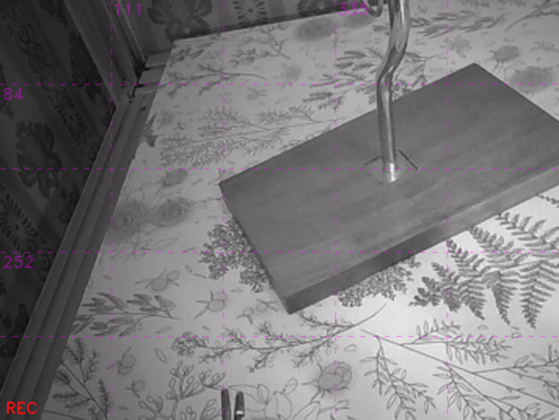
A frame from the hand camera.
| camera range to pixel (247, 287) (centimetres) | 39.6 |
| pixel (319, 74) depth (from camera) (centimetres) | 54.1 |
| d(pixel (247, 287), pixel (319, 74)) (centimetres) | 22.7 |
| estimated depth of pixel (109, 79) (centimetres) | 65.8 |
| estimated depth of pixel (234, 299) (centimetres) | 39.0 |
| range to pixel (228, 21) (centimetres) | 64.2 |
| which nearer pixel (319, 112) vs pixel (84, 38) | pixel (319, 112) |
